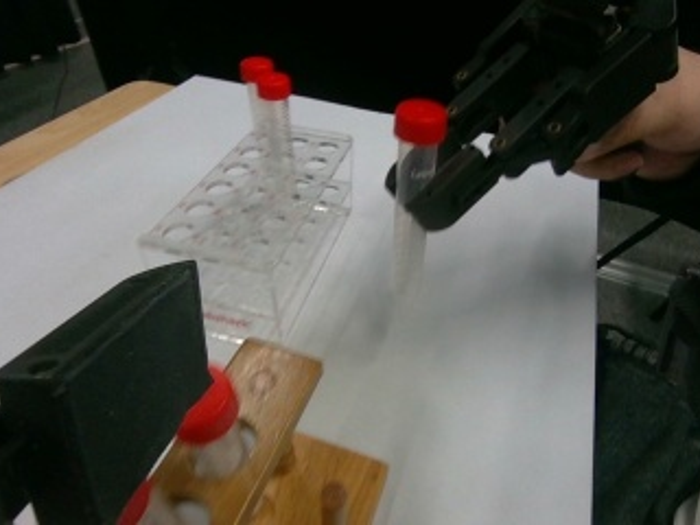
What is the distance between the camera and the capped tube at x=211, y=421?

13.0 centimeters

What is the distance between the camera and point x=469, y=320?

32.4 centimeters

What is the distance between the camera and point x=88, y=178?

44.9 centimeters

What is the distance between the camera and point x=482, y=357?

30.1 centimeters

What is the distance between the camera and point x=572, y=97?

18.3 centimeters

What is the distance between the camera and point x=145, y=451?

7.4 centimeters

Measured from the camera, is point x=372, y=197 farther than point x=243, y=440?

Yep

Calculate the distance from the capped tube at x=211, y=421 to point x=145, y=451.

5.8 centimeters

